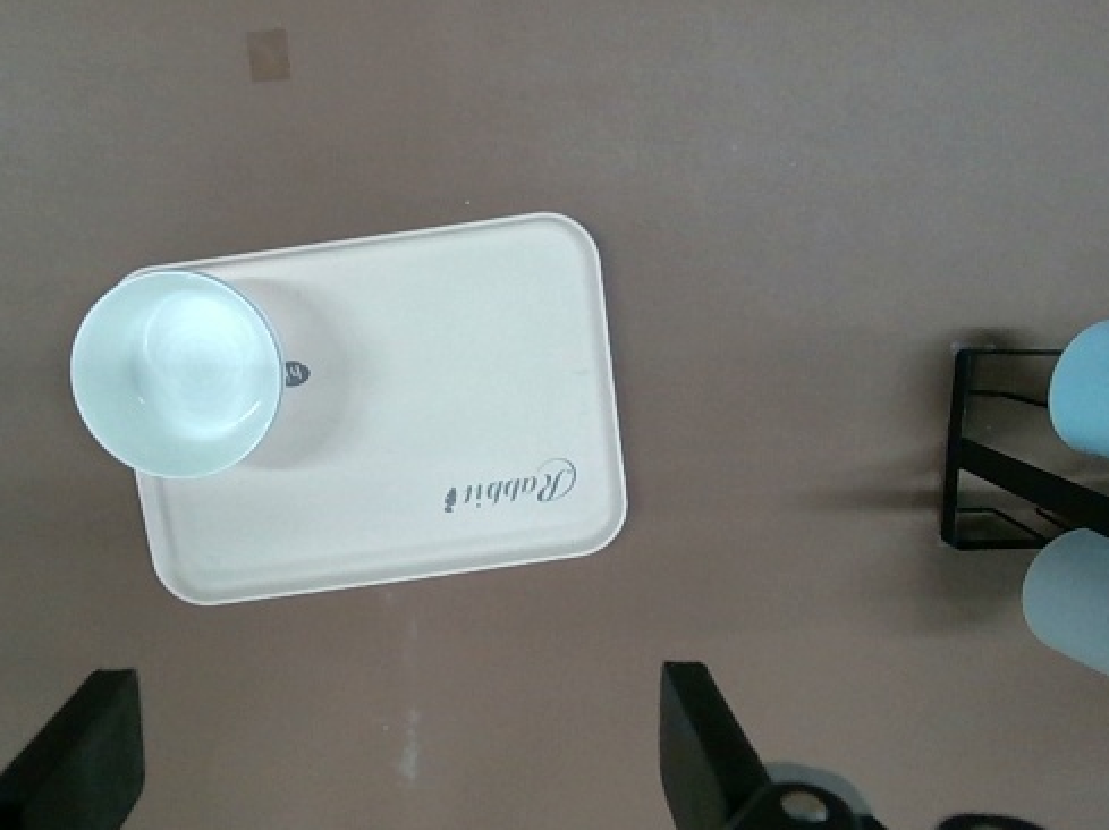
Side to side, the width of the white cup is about 119 mm.
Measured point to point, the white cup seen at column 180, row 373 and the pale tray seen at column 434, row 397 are 157 mm apart.
